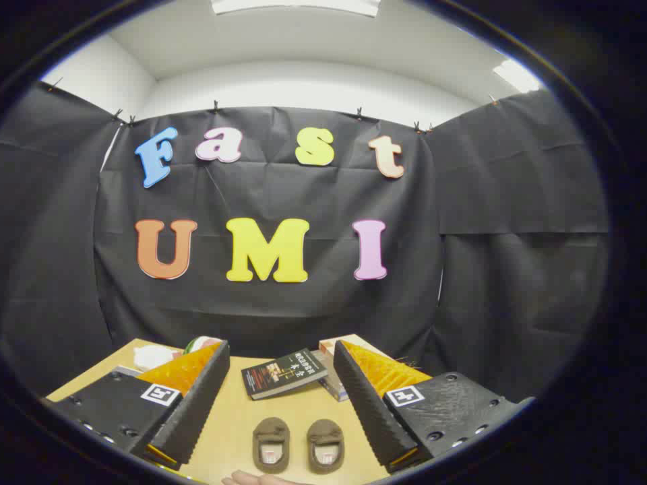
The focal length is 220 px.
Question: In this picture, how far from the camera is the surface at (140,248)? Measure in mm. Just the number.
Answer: 761

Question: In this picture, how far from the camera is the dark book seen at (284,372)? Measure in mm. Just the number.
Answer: 561

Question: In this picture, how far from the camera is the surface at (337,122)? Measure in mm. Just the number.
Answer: 1077

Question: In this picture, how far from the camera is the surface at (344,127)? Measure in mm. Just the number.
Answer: 1083

